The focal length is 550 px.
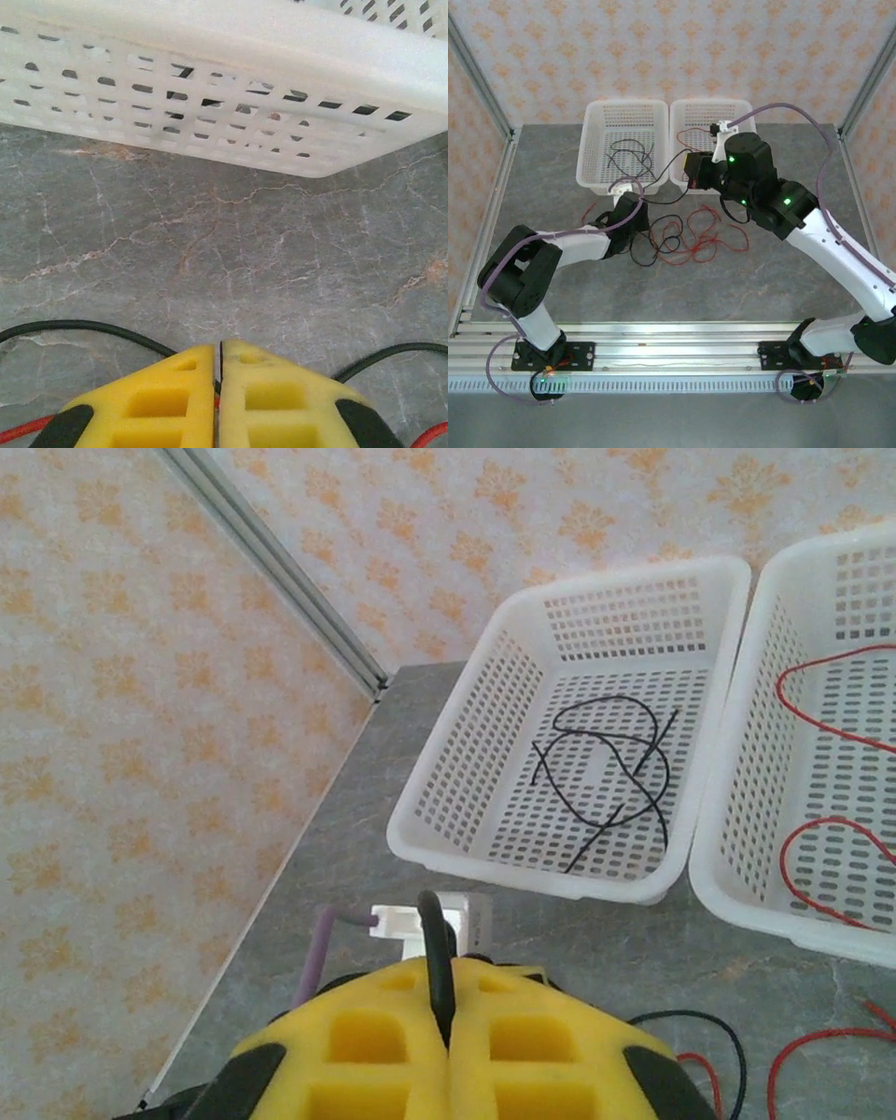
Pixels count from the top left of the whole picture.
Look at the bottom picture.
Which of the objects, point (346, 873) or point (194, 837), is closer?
point (346, 873)

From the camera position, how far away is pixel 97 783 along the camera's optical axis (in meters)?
0.61

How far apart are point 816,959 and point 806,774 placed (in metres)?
0.15

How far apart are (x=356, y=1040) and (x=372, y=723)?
0.76 m

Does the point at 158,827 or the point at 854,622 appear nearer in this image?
the point at 854,622

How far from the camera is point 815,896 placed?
0.39 metres

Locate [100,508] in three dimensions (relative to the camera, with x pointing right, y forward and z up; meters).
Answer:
(-0.389, 0.597, 0.299)

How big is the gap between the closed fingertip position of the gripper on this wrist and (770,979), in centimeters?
37.8

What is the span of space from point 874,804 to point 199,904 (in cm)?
73.4

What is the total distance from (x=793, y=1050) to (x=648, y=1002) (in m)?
0.09

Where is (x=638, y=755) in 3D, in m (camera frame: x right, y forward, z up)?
(0.180, 0.536, 0.024)

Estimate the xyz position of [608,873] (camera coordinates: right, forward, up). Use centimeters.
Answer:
(13.6, 48.2, -8.2)

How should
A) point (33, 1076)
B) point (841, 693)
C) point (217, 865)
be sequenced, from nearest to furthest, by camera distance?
point (841, 693) < point (33, 1076) < point (217, 865)

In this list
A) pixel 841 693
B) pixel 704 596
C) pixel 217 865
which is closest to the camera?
pixel 841 693

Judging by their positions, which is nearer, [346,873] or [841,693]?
[841,693]

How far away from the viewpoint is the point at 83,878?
1.996 feet

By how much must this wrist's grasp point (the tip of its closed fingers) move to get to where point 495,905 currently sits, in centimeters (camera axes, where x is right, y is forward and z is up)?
(4.0, 43.2, -8.7)

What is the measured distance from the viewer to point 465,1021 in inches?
2.71

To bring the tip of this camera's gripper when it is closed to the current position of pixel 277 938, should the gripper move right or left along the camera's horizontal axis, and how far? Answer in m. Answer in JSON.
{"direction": "left", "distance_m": 0.210}

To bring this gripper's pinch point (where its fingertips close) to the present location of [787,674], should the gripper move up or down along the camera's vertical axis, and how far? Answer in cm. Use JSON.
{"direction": "up", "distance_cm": 12.1}

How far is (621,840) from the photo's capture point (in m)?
0.49

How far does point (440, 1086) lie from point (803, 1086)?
393mm

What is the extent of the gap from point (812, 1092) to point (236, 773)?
0.69 meters

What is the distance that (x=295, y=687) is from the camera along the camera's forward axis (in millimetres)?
811

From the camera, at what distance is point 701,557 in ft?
1.68

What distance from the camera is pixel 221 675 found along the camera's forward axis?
72.0cm

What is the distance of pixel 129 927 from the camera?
2.129 feet
